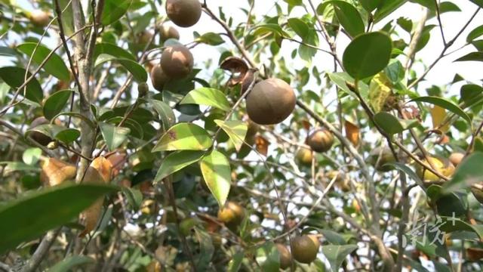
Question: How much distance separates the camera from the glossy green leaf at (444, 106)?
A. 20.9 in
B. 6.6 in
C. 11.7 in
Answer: A. 20.9 in

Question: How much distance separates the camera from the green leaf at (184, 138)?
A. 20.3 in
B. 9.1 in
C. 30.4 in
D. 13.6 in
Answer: A. 20.3 in

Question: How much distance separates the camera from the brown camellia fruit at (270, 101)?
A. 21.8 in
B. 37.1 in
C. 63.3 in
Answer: A. 21.8 in

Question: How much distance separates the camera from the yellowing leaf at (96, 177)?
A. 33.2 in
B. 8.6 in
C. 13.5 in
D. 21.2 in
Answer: D. 21.2 in

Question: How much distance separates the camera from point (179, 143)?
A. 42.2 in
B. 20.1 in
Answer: B. 20.1 in

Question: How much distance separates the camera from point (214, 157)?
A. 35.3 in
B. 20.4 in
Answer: B. 20.4 in

